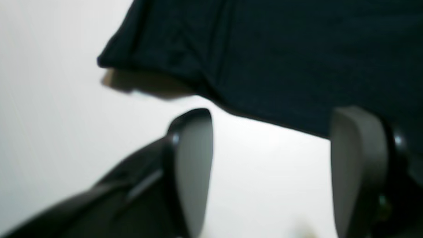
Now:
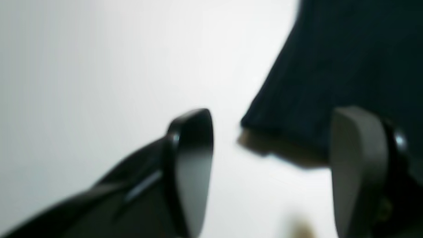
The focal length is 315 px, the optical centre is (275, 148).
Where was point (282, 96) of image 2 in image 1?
[137, 33]
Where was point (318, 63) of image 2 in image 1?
[174, 1]
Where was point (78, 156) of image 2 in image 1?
out of view
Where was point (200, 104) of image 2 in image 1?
[64, 53]
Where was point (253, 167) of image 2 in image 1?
[119, 104]
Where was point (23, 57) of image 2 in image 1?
out of view
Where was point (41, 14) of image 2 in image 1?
out of view
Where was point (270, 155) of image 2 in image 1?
[134, 92]
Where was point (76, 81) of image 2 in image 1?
out of view
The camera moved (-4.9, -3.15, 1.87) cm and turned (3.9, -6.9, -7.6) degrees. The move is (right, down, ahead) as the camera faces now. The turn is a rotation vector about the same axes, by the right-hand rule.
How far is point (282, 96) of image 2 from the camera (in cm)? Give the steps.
In image 1: (137, 33)
Lens distortion: small
Without the rotation = (137, 33) rotated by (-3.9, 6.9, 7.6) degrees = (196, 47)
Parallax in x = 196 − 282 = -86 px
Pixels from centre = 196 − 275 = -79 px
Depth = (focal length × move right − pixels from centre × move ahead) ÷ parallax = (315 × (-4.9) − (-79) × 1.87) ÷ (-86) = (-1543.5 − (-147.73)) ÷ (-86) = -1395.77 ÷ (-86) = 16.2 cm
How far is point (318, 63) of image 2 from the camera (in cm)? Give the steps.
In image 1: (174, 1)
Lens distortion: small
Without the rotation = (174, 1) rotated by (-3.9, 6.9, 7.6) degrees = (234, 21)
Parallax in x = 234 − 318 = -84 px
Pixels from centre = 234 − 275 = -41 px
Depth = (focal length × move right − pixels from centre × move ahead) ÷ parallax = (315 × (-4.9) − (-41) × 1.87) ÷ (-84) = (-1543.5 − (-76.67)) ÷ (-84) = -1466.83 ÷ (-84) = 17.5 cm
